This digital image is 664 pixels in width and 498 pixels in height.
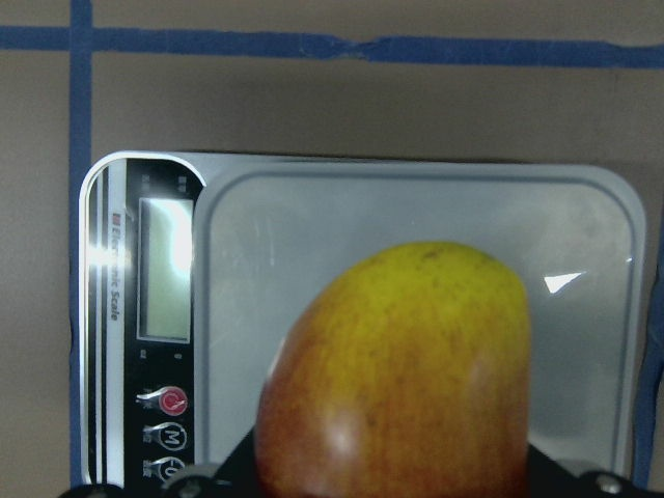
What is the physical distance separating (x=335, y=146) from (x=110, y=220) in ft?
0.300

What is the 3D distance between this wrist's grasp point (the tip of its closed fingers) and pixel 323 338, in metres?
0.061

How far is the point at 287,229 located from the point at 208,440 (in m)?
0.082

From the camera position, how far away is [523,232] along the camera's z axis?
0.505 ft

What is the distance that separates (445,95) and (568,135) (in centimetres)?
4.9

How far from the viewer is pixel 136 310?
18.5 cm

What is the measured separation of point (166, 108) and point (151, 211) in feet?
0.156

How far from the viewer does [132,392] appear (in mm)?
189

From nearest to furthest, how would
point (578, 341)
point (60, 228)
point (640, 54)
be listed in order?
1. point (578, 341)
2. point (640, 54)
3. point (60, 228)

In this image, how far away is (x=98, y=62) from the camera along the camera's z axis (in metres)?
0.200

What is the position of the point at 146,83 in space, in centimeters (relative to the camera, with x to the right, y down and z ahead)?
(-7.8, -6.9, 19.9)

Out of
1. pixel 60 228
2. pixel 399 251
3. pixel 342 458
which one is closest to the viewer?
pixel 342 458

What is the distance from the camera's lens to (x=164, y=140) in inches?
7.88

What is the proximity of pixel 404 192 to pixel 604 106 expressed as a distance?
0.092m

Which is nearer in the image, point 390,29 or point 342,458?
point 342,458

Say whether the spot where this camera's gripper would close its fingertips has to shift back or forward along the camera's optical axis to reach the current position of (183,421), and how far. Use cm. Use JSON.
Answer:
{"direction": "forward", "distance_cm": 2.7}

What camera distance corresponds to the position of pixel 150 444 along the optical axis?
19.0 centimetres

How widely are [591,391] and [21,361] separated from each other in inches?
9.14

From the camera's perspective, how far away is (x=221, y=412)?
0.560ft

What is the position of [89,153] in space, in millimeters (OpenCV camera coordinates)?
(-104, -41, 203)

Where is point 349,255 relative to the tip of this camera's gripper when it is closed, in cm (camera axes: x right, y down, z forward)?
(-0.8, -5.6, 0.0)

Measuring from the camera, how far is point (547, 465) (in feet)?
0.359

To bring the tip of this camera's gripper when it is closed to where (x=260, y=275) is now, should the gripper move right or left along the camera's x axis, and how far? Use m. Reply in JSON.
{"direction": "left", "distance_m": 0.038}

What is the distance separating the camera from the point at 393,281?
120mm

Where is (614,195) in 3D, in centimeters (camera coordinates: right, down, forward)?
(8.8, -1.7, 15.1)

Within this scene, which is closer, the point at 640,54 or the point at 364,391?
the point at 364,391

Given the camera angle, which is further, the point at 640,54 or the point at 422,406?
the point at 640,54
